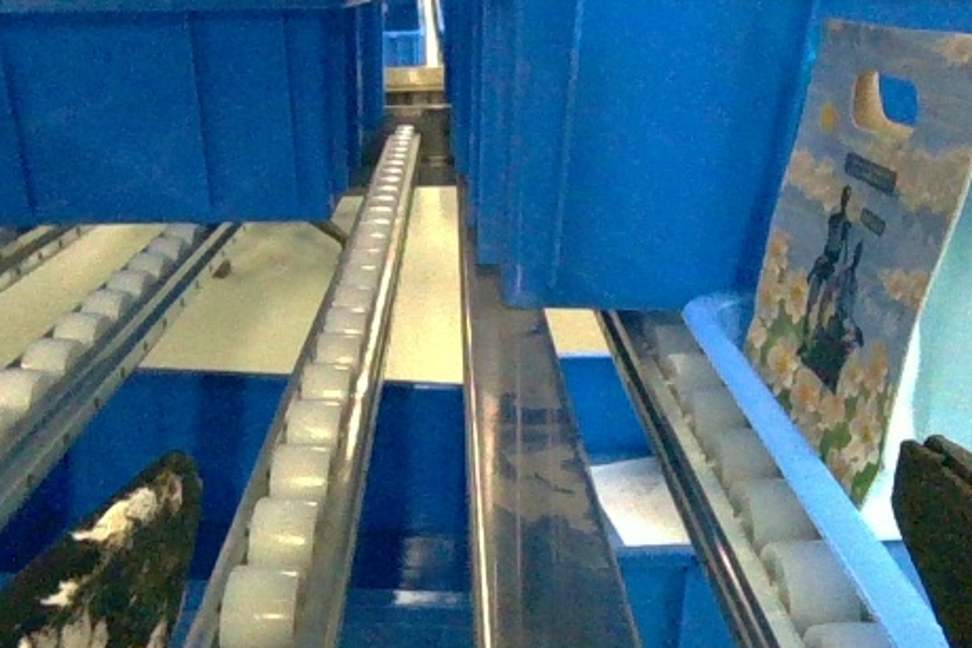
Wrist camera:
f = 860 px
lateral delta fingertips to the conveyor seen at (318, 412)

Left 0.081 m

How far does the camera sit from the conveyor seen at (318, 412)?

0.375 m

